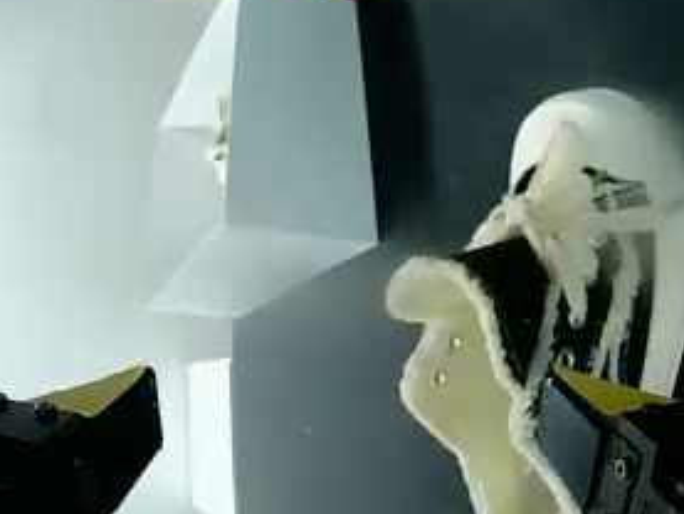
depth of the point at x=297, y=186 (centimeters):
43
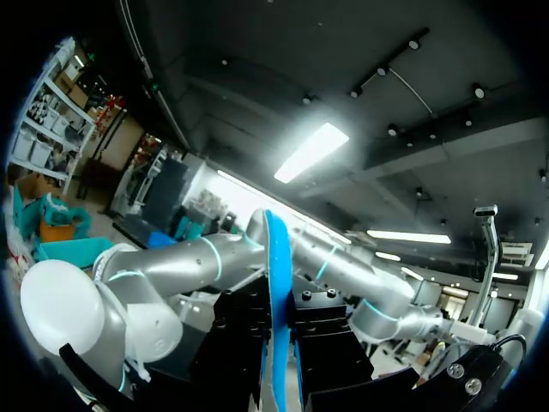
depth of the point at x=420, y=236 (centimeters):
289
